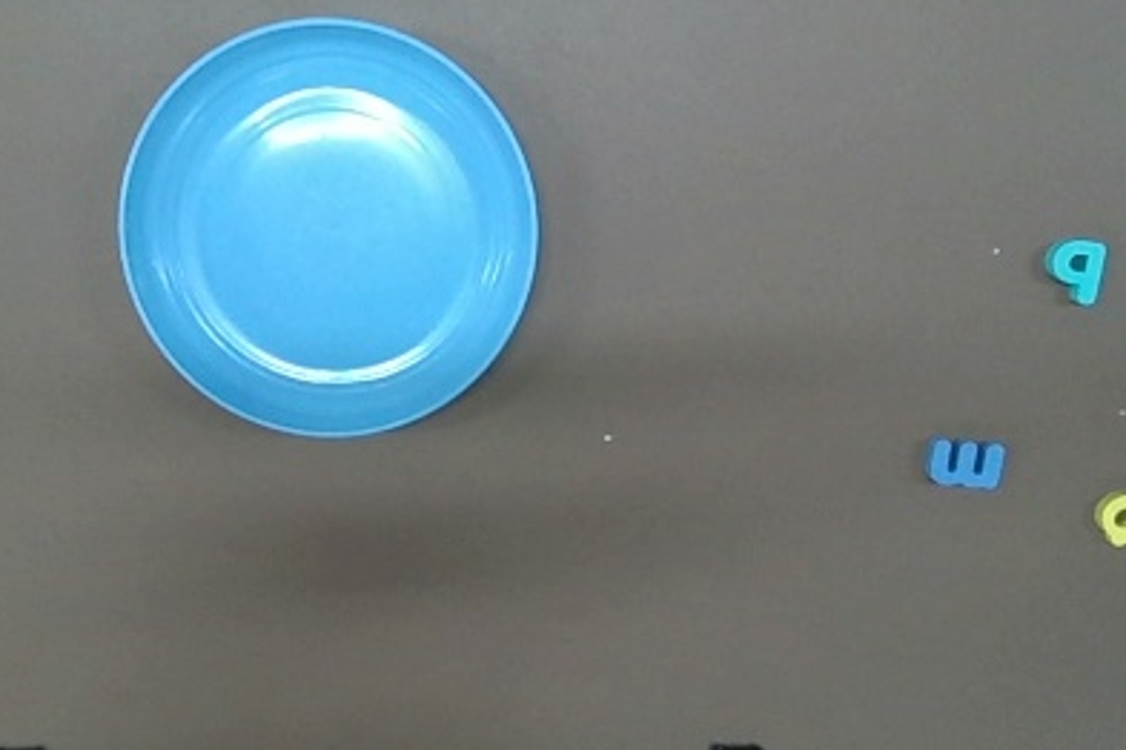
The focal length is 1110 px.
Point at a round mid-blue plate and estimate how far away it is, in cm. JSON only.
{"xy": [325, 201], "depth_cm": 54.0}
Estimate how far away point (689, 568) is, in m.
0.58
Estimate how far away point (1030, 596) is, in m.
0.58
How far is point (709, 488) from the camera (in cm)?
57.1
